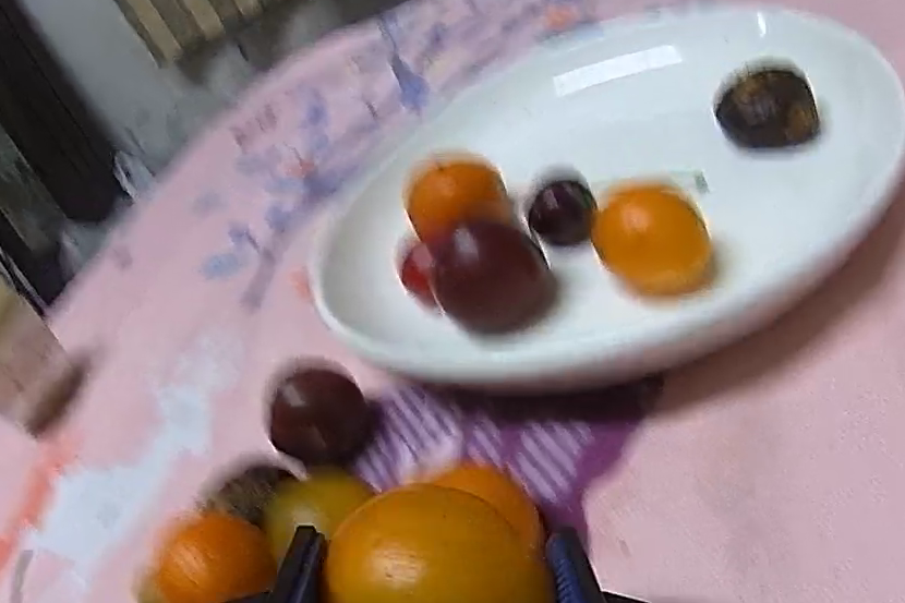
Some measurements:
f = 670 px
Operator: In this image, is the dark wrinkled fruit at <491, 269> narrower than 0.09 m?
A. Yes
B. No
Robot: A. Yes
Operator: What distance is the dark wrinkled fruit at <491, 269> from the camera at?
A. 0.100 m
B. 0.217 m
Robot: B. 0.217 m
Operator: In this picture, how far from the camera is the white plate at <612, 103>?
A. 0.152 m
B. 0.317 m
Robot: B. 0.317 m
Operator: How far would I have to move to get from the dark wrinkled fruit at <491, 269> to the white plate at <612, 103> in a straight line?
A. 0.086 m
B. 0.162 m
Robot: B. 0.162 m
